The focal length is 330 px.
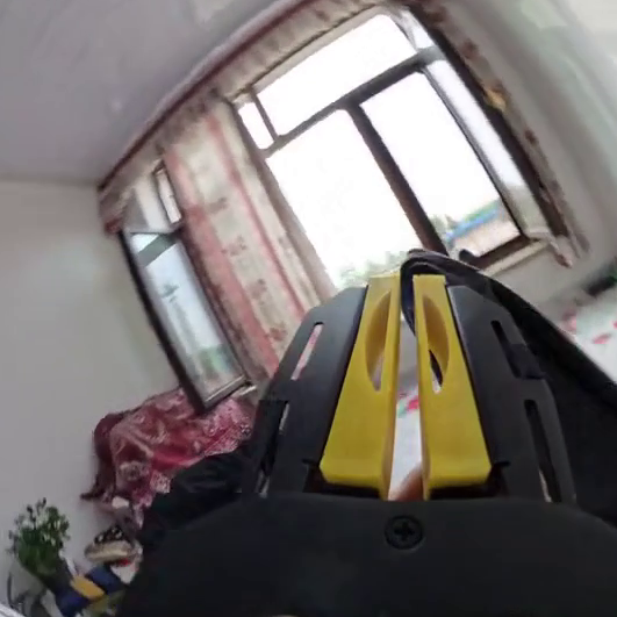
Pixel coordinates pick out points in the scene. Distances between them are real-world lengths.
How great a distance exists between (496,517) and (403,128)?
2.615m

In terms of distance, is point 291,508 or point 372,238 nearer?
point 291,508

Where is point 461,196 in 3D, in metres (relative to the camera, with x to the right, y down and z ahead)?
(1.106, -0.825, 2.115)

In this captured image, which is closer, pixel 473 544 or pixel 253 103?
pixel 473 544

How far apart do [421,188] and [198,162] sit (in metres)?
2.007

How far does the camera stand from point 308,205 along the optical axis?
2568 millimetres

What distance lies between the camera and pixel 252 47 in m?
2.231

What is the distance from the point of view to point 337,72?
2227 mm

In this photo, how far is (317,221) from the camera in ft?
8.434

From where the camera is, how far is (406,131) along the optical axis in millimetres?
2154

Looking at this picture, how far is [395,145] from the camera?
2.209 m

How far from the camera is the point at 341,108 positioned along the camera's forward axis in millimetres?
2284

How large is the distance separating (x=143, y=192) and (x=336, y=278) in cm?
220.4

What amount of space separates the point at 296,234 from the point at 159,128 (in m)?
1.783

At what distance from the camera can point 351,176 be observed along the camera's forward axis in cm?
239.3

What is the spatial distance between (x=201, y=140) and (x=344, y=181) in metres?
1.418

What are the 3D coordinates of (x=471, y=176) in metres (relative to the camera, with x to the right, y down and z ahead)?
(1.164, -0.979, 2.049)

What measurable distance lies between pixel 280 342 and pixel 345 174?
4.817ft

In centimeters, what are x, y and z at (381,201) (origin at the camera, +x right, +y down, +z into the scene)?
(53.8, -81.6, 235.0)

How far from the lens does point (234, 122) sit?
8.383ft
